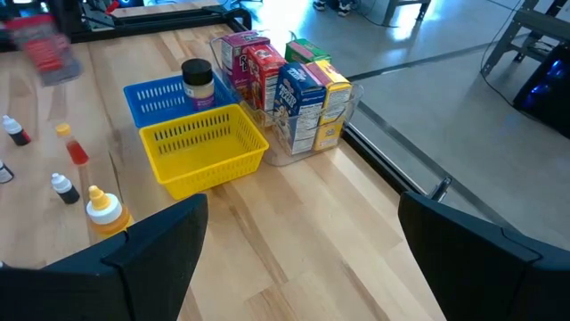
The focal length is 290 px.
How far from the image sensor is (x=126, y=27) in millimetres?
710

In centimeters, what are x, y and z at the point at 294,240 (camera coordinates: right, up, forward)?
(1.5, -10.3, 37.2)

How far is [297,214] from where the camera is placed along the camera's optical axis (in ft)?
1.31

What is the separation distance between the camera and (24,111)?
49.1 centimetres

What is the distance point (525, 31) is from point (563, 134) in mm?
1085

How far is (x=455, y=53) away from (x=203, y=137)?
3.25 m

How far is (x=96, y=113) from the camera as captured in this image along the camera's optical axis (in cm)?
50.5

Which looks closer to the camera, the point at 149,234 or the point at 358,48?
the point at 149,234

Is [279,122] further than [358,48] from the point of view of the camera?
No

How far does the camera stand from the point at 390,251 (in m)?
0.37

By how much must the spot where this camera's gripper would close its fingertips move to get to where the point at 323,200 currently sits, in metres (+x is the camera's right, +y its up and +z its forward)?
(0.049, -0.039, 0.311)

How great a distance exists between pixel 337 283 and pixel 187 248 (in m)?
0.29

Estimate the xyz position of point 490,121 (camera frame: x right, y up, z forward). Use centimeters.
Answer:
(153.0, 28.3, 211.1)

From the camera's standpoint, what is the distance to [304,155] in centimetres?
47.6

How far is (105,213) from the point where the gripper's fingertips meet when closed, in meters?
0.24

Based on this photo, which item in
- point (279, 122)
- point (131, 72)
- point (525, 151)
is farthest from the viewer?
point (525, 151)

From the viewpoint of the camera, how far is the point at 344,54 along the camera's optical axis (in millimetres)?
2669

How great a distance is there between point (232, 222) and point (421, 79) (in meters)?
2.54

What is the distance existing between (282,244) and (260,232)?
3.3cm

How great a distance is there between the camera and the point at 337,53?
2687 millimetres

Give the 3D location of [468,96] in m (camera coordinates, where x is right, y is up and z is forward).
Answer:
(1.517, 0.515, 2.335)

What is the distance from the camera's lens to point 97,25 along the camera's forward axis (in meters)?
0.69

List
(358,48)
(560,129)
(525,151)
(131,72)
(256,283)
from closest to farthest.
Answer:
(256,283) < (131,72) < (525,151) < (560,129) < (358,48)

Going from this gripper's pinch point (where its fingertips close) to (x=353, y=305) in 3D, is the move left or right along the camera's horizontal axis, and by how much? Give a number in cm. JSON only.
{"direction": "right", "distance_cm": 6.9}

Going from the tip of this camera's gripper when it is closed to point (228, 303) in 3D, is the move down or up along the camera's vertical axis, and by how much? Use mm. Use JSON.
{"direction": "down", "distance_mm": 137}

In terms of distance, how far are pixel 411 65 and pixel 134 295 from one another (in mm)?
2974

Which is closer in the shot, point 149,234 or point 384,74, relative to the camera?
point 149,234
